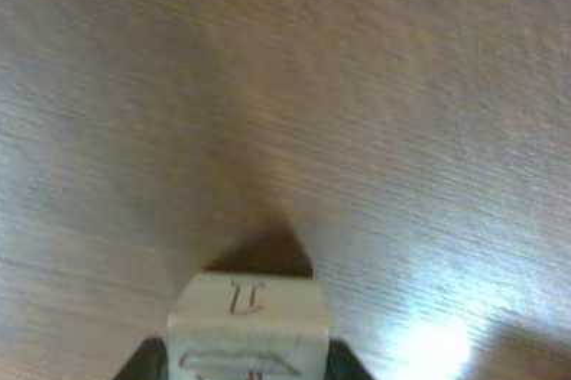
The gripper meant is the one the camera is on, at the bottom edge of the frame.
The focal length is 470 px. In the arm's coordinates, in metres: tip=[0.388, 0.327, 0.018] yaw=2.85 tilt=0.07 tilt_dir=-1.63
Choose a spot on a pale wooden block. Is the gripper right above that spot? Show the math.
Pale wooden block: at (247, 312)
Spot straight below the gripper: (242, 364)
Gap right in the picture ≈ 0.001 m
Gap up in the picture ≈ 0.014 m
Picture right, in the arm's axes = (cos(yaw), sin(yaw)) = (cos(2.85), sin(2.85)) = (-0.958, 0.287)
Picture up, in the arm's axes = (-sin(yaw), cos(yaw)) = (-0.287, -0.958)
Move = gap right × picture right + gap up × picture up = 0.001 × (-0.958, 0.287) + 0.014 × (-0.287, -0.958) = (-0.005, -0.013) m
Goal = tip + move = (0.388, 0.327) + (-0.005, -0.013) = (0.383, 0.314) m
Distance to move = √((-0.005)² + (-0.013)²) = 0.014 m
Lined up (within 0.02 m)? 0.014 < 0.02, so yes
